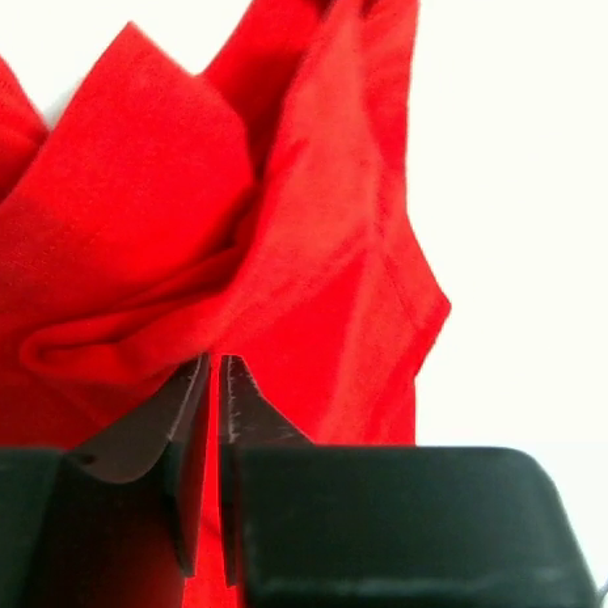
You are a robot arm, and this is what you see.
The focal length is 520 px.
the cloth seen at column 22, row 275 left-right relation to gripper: left
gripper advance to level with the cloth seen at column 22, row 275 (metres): 0.006
